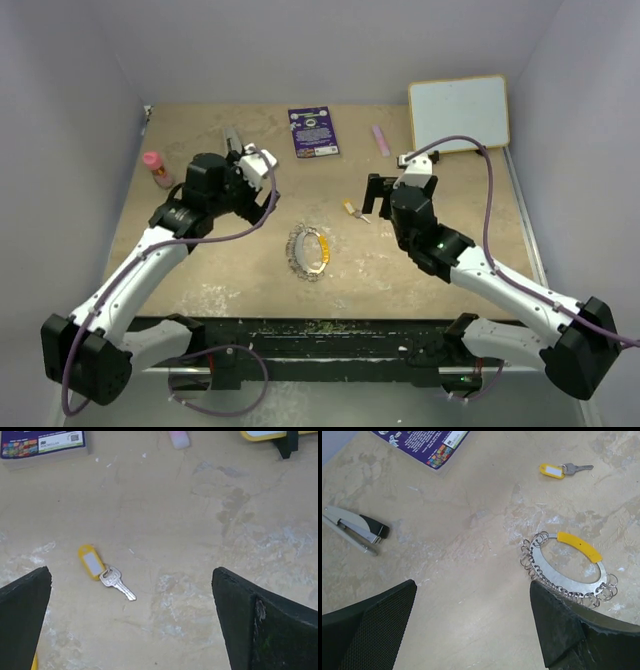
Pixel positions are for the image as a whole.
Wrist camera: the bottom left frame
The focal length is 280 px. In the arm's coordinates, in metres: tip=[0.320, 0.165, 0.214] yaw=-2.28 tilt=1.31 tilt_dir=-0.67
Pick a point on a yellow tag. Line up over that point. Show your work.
Yellow tag: pixel (90, 560)
Spot straight below the gripper: (149, 625)
Gap right in the picture ≈ -0.073 m
Gap up in the picture ≈ 0.081 m
Picture right, in the arm's axes = (cos(yaw), sin(yaw)) = (cos(-2.28), sin(-2.28)) = (-0.651, -0.759)
Picture up, in the arm's axes = (-sin(yaw), cos(yaw)) = (0.759, -0.651)
Move = gap right * picture right + gap up * picture up = -0.073 * (-0.651, -0.759) + 0.081 * (0.759, -0.651) = (0.109, 0.003) m
New position = tip + move = (0.320, 0.165) + (0.109, 0.003) = (0.429, 0.168) m
Length of the move = sqrt(0.109^2 + 0.003^2) = 0.109 m
Lined up before moving (within 0.02 m)? 0.109 >= 0.02, so no
